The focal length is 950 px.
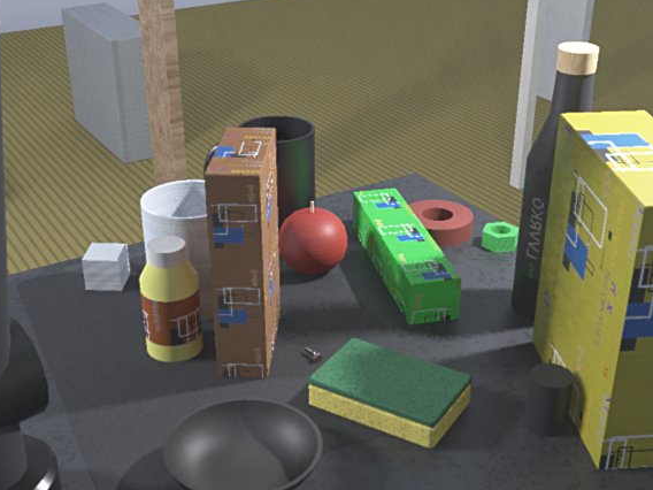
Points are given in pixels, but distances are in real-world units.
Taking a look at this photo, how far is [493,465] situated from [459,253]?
1.045 ft

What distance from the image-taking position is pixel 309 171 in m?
0.932

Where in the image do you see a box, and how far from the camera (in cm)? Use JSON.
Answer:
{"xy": [635, 283], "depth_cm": 58.5}

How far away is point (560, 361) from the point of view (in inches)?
28.50

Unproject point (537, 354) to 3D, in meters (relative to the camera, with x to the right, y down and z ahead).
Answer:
(0.172, 0.090, 0.779)

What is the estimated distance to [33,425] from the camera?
695 millimetres

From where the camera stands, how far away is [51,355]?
77.6 centimetres

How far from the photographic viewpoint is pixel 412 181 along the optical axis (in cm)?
110.1

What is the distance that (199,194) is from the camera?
855 mm

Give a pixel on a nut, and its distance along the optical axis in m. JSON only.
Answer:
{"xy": [500, 237], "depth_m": 0.933}

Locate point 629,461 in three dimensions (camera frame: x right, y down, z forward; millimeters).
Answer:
(207, 148, 649)

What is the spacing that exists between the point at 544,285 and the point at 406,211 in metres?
0.208

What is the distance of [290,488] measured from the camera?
1.963 ft

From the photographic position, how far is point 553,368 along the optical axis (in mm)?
685

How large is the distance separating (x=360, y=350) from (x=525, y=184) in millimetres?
198

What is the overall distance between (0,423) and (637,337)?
0.394m
